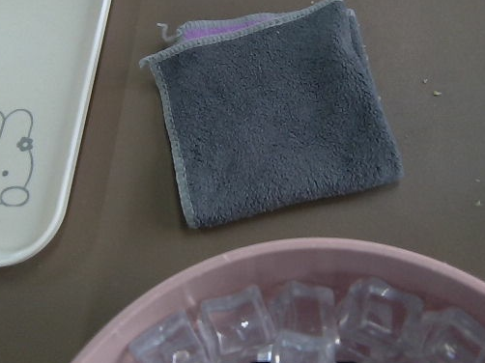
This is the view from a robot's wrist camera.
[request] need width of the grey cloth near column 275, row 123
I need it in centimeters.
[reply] That'd be about 12.3 cm.
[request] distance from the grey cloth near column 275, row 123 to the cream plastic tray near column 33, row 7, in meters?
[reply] approx 0.201 m
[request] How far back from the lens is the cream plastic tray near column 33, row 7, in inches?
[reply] 12.5 in.
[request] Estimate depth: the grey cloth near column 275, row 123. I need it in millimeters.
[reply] About 259 mm from the camera.
